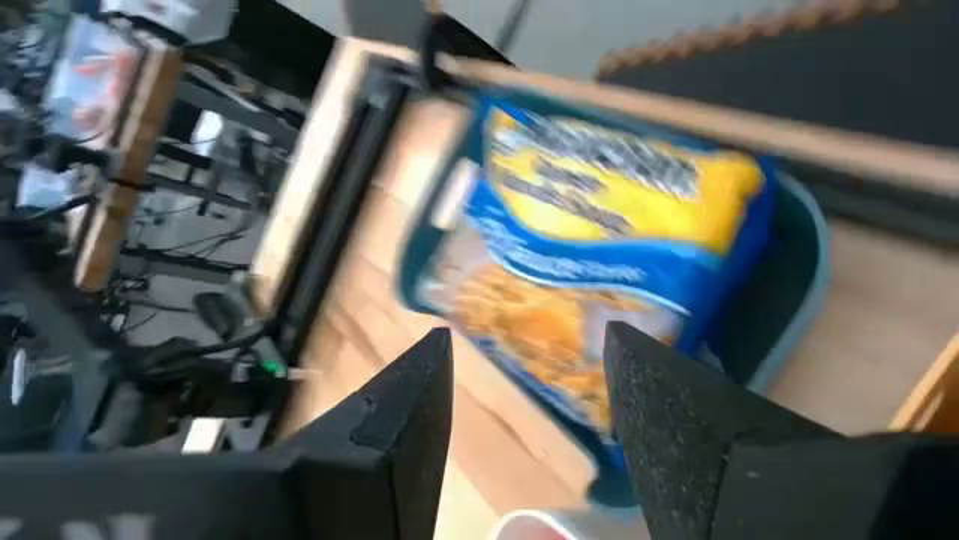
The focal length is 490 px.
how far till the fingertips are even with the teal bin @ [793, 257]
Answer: Approximately 92 mm.
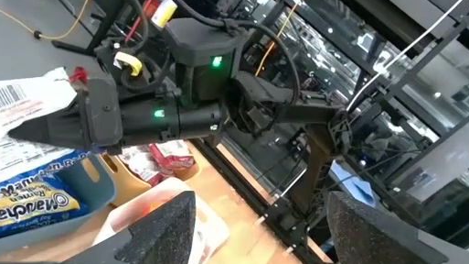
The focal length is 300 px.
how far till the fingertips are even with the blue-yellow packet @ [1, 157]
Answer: Approximately 159 mm.
